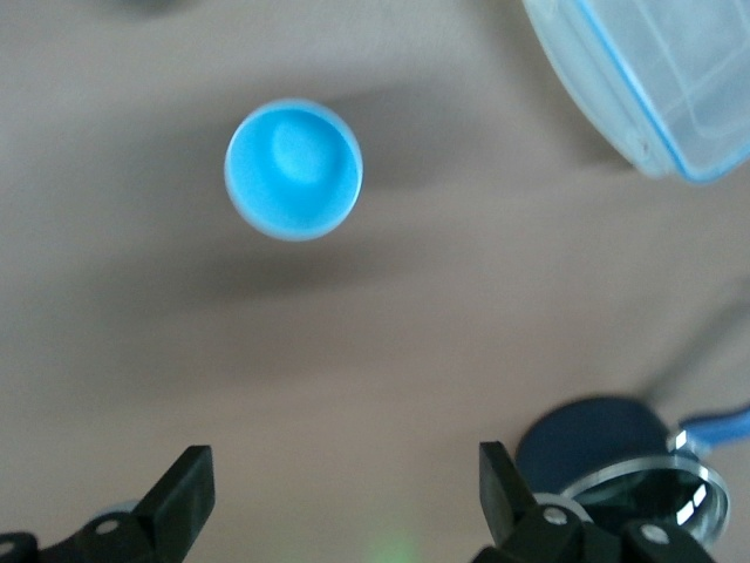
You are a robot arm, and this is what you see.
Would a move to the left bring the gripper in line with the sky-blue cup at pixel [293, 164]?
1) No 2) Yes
2) Yes
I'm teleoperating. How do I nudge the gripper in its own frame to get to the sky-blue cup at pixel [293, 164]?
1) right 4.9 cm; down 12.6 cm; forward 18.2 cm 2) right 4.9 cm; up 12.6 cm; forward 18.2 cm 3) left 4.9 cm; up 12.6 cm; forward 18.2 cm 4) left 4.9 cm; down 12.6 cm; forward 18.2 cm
3) left 4.9 cm; up 12.6 cm; forward 18.2 cm
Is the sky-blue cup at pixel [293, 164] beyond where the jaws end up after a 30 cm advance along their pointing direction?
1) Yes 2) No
2) No
